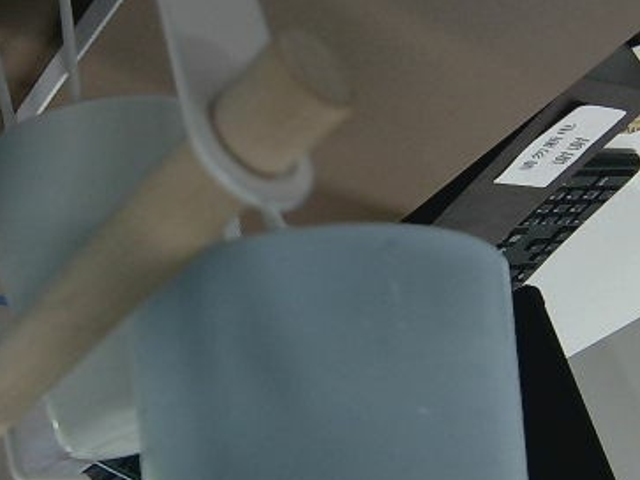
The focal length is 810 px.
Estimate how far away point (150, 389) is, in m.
0.135
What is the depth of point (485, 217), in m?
0.591
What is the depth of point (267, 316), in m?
0.121
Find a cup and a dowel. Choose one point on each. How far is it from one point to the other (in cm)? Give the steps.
Cup: at (332, 406), depth: about 11.7 cm
Dowel: at (277, 112), depth: about 9.8 cm
Offset in the image plane: about 4.1 cm
Depth offset = 11.7 - 9.8 = 1.9 cm
Straight-line distance = sqrt(offset in the image plane^2 + depth offset^2) = sqrt(4.1^2 + 1.9^2) = 4.5 cm
